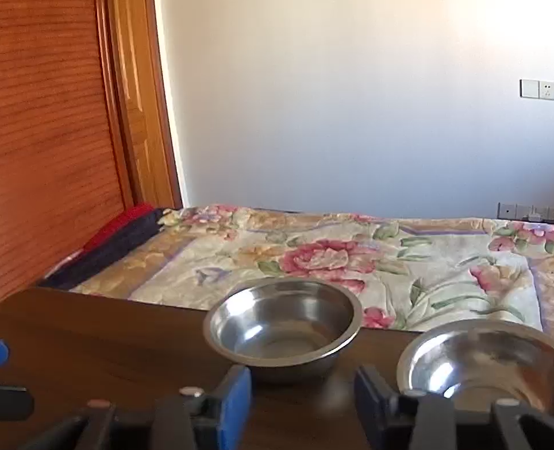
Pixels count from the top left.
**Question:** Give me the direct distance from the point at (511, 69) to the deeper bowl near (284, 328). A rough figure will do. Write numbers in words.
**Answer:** one thousand seven hundred eighty-eight millimetres

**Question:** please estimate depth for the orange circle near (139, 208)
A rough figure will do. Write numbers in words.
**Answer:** no orange circle in this image

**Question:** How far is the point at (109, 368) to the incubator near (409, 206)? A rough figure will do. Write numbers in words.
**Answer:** no incubator in view

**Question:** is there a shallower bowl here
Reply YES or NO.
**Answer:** YES

